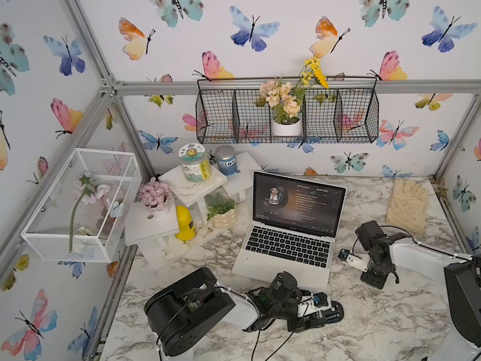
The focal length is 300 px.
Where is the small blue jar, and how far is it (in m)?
(225, 154), 0.985 m
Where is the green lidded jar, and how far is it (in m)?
(197, 162), 0.845 m
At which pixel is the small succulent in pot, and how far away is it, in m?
(222, 214), 0.989 m
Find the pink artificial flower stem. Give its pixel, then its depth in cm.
(87, 187), 76.0 cm
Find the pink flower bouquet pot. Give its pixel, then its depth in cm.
(154, 194), 82.6 cm
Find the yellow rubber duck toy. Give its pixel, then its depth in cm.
(185, 233), 98.2 cm
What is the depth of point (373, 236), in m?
0.783
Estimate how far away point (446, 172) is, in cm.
122.1
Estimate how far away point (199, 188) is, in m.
0.891
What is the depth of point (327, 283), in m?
0.933
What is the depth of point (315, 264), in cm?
97.7
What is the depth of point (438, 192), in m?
1.197
